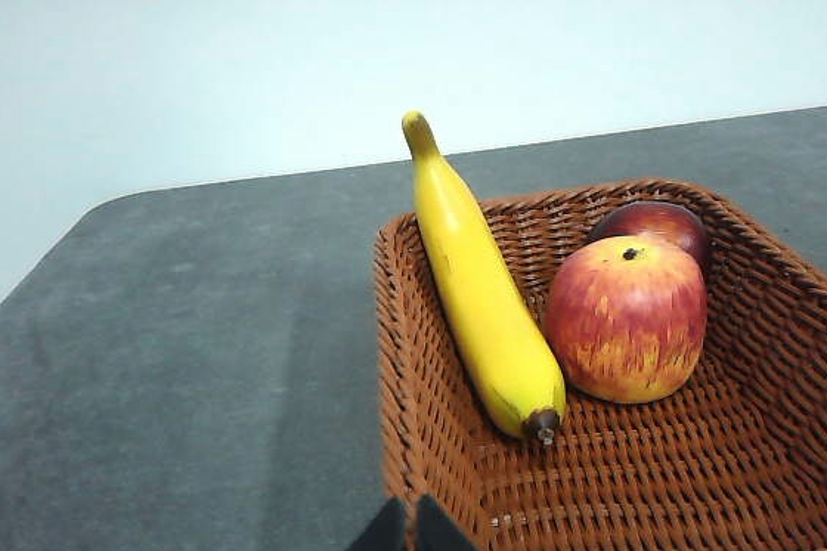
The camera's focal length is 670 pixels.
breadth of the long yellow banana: 37 mm.
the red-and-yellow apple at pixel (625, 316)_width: 67 mm.
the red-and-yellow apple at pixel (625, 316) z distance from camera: 279 mm.
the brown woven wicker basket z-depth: 256 mm.
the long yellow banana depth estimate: 275 mm.
